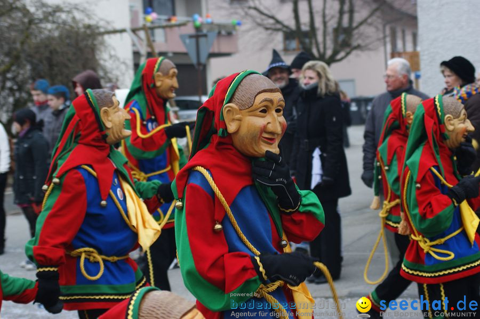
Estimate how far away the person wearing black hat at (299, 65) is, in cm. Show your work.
Opposite edges: (307, 52), (291, 76)
Real size ~ 33.7 cm
Size in the image = sqrt((307 - 291)**2 + (76 - 52)**2) = 29 px
Focal length ~ 640 px
Depth = focal length * real size / size in the image = 640 * 33.7 / 29 = 743.7 cm
